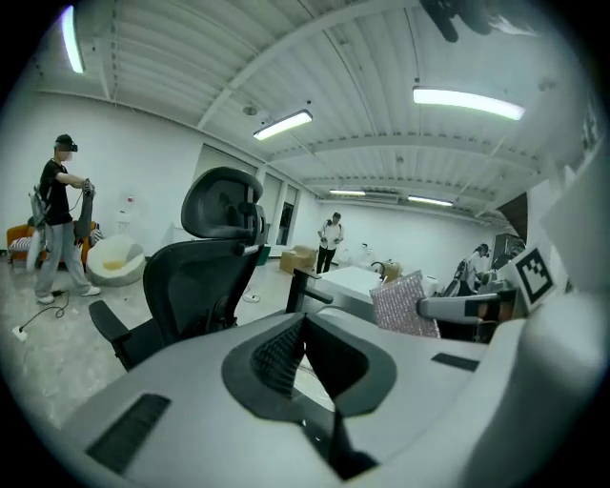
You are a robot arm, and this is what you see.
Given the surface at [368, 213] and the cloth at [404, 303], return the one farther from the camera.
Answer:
The surface at [368, 213] is the more distant one.
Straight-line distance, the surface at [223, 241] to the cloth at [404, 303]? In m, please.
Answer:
Around 0.36m, point to point.
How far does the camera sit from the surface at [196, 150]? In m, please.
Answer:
Depth: 2.25m.
